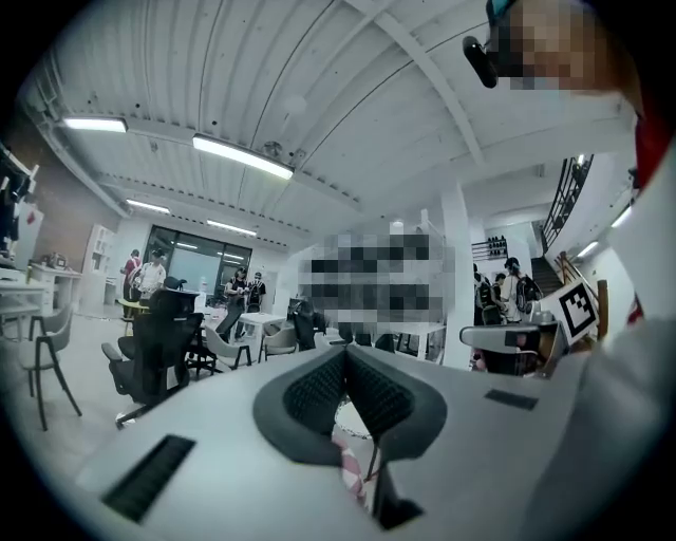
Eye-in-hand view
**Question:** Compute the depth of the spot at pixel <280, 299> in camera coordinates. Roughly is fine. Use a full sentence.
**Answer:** From the lens, the spot at pixel <280, 299> is about 16 feet away.

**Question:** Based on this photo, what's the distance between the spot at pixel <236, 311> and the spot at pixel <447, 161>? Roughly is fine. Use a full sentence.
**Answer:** The real-world distance between the spot at pixel <236, 311> and the spot at pixel <447, 161> is approximately 11 feet.

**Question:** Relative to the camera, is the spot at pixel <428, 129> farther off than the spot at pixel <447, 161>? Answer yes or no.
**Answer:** no

